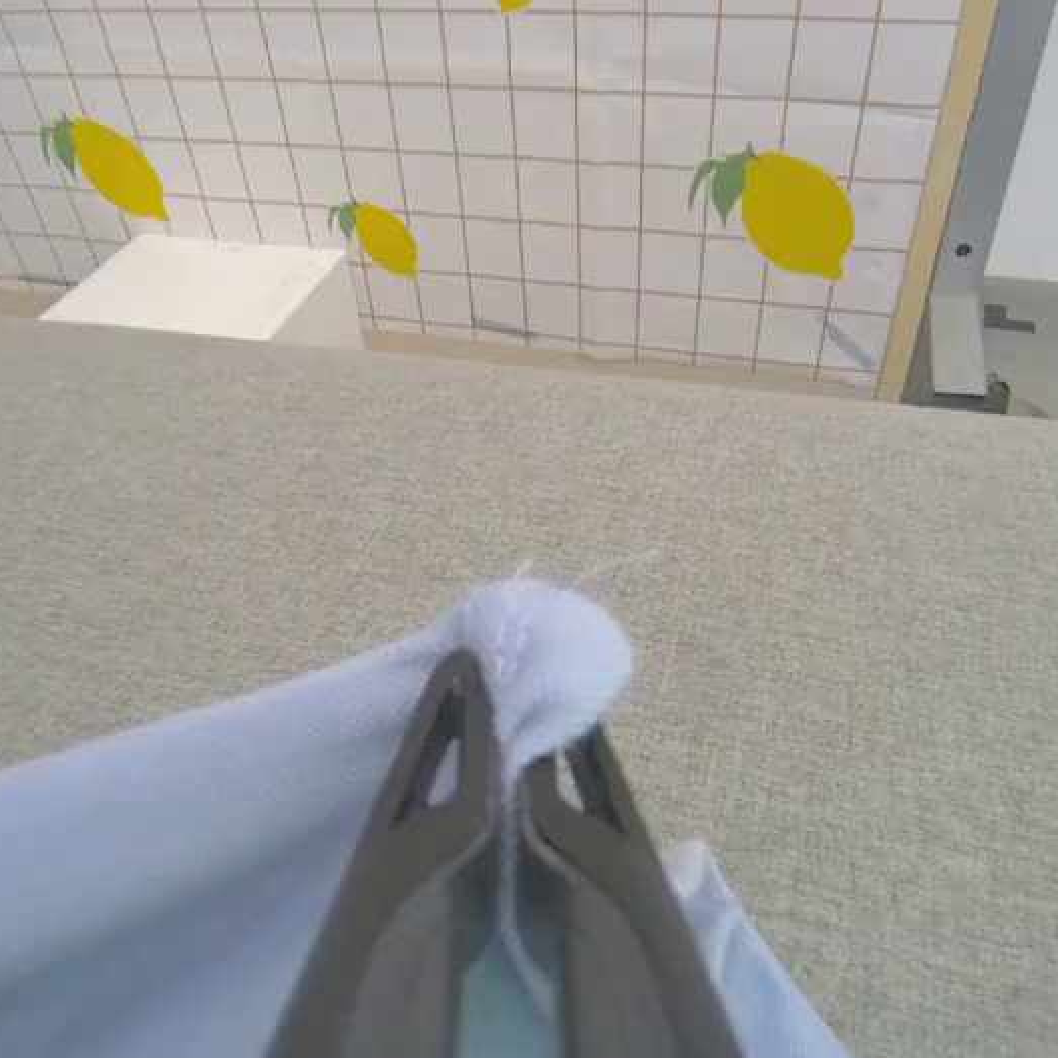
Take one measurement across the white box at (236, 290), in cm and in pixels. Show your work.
True size ~ 23.2 cm
Opposite edges: (86, 278), (355, 300)
Size in the image = sqrt((355 - 86)**2 + (300 - 278)**2) = 270 px
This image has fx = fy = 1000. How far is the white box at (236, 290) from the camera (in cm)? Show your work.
Distance = focal length * true size / size in the image = 1000 * 23.2 / 270 = 85.9 cm
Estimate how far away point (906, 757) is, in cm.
20.0
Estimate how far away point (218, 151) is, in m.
0.799
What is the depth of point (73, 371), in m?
0.353
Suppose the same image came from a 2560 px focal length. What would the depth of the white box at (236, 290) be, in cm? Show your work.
Distance = focal length * true size / size in the image = 2560 * 23.2 / 270 = 220.0 cm
